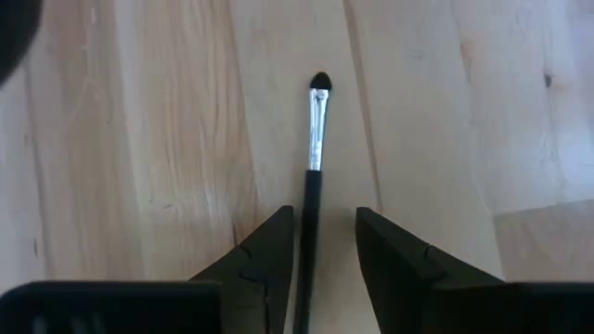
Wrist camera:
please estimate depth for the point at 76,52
10.8 cm

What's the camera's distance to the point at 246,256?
6.8 cm

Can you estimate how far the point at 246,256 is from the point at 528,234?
10.9 cm

